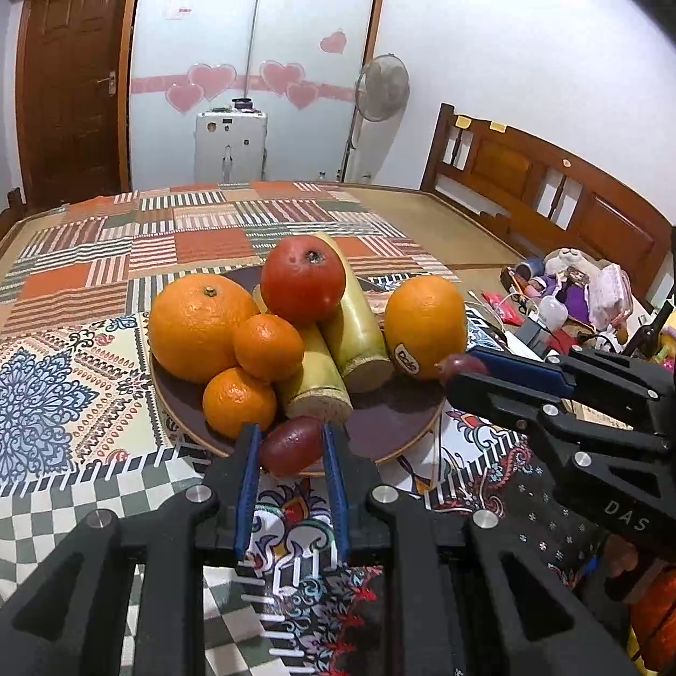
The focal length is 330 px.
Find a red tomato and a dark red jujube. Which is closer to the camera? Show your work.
Red tomato: pixel (302, 278), depth: about 16.2 cm
Dark red jujube: pixel (291, 445), depth: about 11.4 cm
Depths: 11.4 < 16.2
Answer: dark red jujube
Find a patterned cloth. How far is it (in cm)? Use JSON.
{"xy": [19, 409], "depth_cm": 16.8}
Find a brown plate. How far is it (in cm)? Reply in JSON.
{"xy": [401, 425], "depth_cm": 17.6}
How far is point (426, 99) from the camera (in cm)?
131.3
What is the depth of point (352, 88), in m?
1.66
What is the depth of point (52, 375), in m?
0.20
